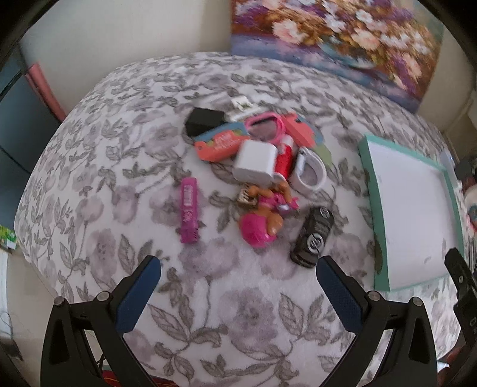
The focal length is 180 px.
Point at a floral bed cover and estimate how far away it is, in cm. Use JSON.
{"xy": [232, 313], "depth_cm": 16.9}
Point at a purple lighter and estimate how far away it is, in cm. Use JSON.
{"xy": [189, 229], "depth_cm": 19.6}
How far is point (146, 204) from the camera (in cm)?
22.1
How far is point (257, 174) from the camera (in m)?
0.192
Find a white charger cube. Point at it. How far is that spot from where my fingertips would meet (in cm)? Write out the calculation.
Where the fingertips would meet: at (237, 252), depth ≈ 13.1 cm
White charger cube: at (254, 165), depth ≈ 18.8 cm
Ahead = object depth - fingertip depth = 18.8 - 13.1 = 5.7 cm
Right of the fingertips ≈ 1.8 cm
Down from the fingertips ≈ -7.5 cm
Straight-line distance = √(ahead² + right² + down²) = √(5.7² + 1.8² + (-7.5)²) = 9.6 cm
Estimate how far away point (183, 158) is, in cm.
24.7
